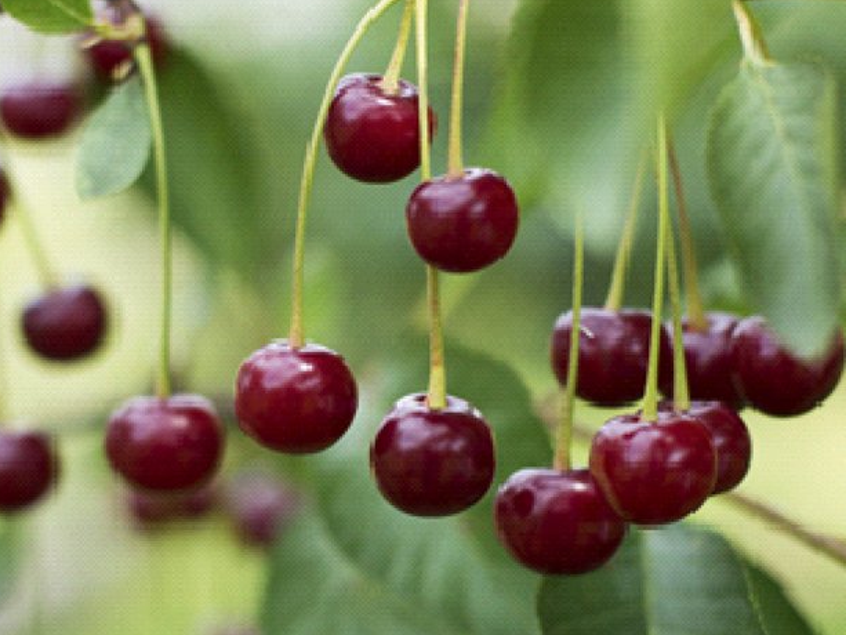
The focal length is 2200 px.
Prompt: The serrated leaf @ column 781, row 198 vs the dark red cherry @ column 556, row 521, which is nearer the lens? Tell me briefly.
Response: The serrated leaf sits closer.

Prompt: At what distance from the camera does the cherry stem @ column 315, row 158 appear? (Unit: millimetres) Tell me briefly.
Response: 332 millimeters, roughly.

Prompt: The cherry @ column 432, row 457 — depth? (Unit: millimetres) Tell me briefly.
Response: Somewhere near 325 millimeters.

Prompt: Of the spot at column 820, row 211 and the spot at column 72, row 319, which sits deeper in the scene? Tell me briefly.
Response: The spot at column 72, row 319 is more distant.

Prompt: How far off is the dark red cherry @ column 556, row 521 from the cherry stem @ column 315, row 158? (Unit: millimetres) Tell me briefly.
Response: Best guess: 65 millimeters.

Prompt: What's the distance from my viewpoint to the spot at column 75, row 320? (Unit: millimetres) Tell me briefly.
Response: Around 445 millimeters.

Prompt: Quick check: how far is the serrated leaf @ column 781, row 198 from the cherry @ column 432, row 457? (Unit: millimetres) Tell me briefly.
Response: ~70 millimeters

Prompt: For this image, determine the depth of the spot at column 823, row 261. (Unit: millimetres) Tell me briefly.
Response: 273 millimeters.

